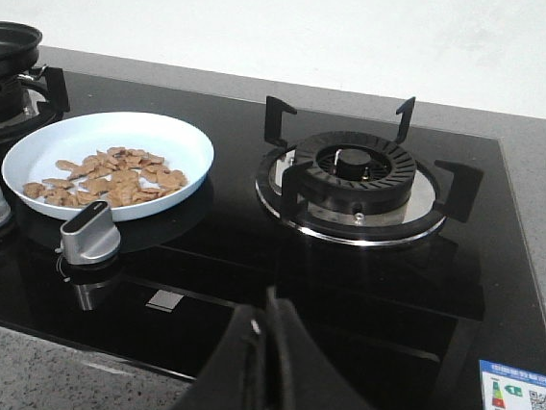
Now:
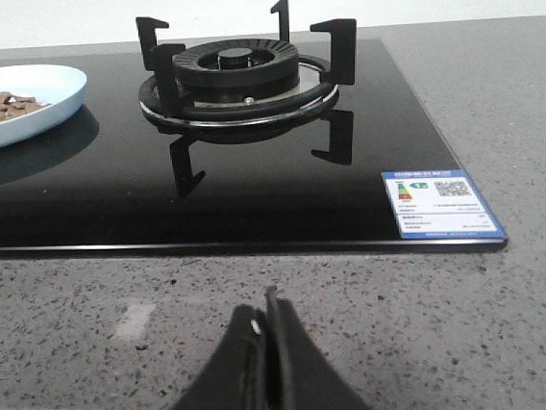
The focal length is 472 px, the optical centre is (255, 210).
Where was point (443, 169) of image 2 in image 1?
[540, 373]
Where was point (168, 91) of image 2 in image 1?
[289, 199]
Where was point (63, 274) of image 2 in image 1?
hidden
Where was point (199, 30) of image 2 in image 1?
[316, 80]
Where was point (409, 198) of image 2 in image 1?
[502, 407]
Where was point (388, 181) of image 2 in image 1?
[484, 374]
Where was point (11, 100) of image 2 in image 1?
[144, 158]
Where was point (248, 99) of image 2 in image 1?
[358, 215]
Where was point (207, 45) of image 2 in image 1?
[326, 135]
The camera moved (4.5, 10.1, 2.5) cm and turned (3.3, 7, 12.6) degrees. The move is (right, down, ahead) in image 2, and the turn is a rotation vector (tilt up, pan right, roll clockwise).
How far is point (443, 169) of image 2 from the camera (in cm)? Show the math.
In image 1: (540, 373)
Lens distortion: small
Corrected for the turn = (540, 373) rotated by (-3.3, -7, -12.6) degrees = (500, 334)
Parallax in y = 334 - 169 = 165 px
Pixels from centre = 334 - 210 = 124 px
Depth = (focal length · move down - pixels from centre · move ahead) / parallax = (472 · 10.1 - 124 · 2.5) / 165 = (4767.2 - 310) / 165 = 4457.2 / 165 = 27.0 cm
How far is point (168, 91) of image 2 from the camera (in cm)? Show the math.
In image 1: (289, 199)
Lens distortion: small
Corrected for the turn = (289, 199) rotated by (-3.3, -7, -12.6) degrees = (231, 225)
Parallax in y = 225 - 91 = 134 px
Pixels from centre = 225 - 210 = 15 px
Depth = (focal length · move down - pixels from centre · move ahead) / parallax = (472 · 10.1 - 15 · 2.5) / 134 = (4767.2 - 37.5) / 134 = 4729.7 / 134 = 35.3 cm
